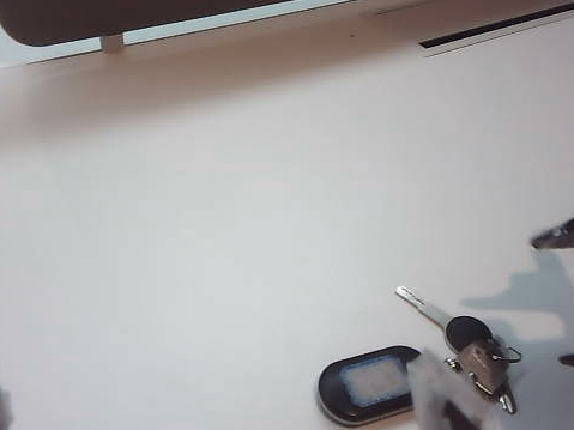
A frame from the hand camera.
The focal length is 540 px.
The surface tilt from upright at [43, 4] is 2°.
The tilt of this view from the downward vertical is 45°.
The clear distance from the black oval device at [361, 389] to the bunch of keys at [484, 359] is 16 millimetres.
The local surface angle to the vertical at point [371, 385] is 89°.
